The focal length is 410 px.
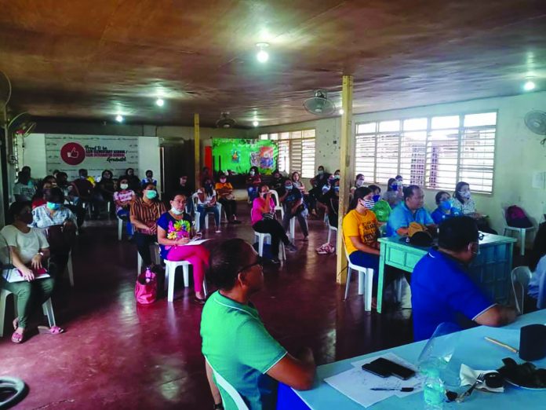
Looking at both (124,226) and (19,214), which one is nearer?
(19,214)

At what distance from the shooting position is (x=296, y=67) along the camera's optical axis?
16.2 ft

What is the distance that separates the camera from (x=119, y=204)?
7.51 m

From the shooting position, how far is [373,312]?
4152 mm

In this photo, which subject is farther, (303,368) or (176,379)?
(176,379)

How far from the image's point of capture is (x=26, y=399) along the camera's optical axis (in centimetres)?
263

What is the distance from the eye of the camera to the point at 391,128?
9930mm

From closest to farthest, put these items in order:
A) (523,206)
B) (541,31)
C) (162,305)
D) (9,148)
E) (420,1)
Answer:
(420,1), (541,31), (162,305), (523,206), (9,148)

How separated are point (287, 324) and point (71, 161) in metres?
9.40

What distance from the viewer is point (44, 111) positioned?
10.5m

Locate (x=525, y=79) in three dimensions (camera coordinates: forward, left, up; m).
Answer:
(5.67, -3.49, 1.73)

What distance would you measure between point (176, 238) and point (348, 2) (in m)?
2.91

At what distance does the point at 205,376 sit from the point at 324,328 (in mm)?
1276

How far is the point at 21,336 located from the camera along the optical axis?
344cm

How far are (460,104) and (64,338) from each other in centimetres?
779

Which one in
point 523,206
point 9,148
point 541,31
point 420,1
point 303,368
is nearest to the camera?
point 303,368

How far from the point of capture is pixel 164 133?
50.1 ft

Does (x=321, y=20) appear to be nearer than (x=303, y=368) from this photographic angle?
No

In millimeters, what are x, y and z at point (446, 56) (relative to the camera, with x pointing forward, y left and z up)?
(4324, -1835, 1570)

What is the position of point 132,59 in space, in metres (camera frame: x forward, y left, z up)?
(4.52, 1.55, 1.61)

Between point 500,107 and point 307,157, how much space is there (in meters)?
6.65

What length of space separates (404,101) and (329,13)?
18.6ft

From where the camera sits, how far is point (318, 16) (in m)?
3.11
